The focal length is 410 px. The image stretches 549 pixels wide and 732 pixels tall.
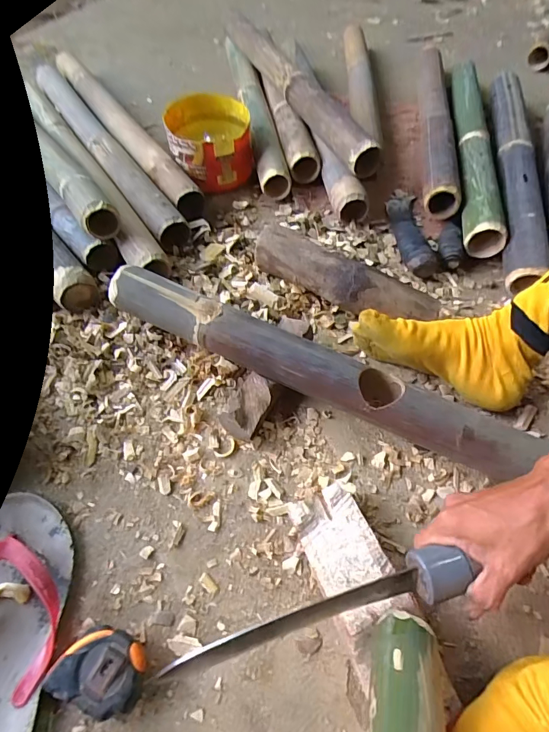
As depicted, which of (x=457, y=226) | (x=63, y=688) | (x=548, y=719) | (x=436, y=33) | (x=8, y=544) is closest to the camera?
(x=548, y=719)

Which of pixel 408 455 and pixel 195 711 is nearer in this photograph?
pixel 195 711

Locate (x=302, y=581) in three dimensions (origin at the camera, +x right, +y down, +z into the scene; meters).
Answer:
(0.028, 0.211, 0.402)

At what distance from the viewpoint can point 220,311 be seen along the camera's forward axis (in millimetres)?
472

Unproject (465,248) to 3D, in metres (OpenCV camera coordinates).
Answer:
(0.290, -0.179, 0.623)

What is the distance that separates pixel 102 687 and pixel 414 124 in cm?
101.1

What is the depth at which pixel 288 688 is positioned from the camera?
0.356m

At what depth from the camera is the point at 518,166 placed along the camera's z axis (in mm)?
670

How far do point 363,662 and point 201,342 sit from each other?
0.343 metres

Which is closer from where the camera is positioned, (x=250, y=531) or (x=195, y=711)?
(x=195, y=711)

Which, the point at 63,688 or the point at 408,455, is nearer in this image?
the point at 63,688

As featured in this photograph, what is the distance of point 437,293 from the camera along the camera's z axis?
60.5cm

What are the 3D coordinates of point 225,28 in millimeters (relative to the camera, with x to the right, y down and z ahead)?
(-119, -824, 1001)

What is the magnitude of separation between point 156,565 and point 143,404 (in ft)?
0.597

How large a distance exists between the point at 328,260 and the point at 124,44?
1110 mm

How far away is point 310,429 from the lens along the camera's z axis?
0.487 m

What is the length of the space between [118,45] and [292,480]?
4.354 ft

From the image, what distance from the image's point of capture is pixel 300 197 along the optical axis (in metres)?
0.707

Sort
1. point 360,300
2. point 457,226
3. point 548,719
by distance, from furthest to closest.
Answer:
point 457,226 > point 360,300 > point 548,719

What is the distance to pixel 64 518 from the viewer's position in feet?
1.379

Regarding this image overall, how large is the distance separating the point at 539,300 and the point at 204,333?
36.3 centimetres

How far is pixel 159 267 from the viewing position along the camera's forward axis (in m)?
0.572

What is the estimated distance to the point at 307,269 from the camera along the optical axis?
1.781 ft
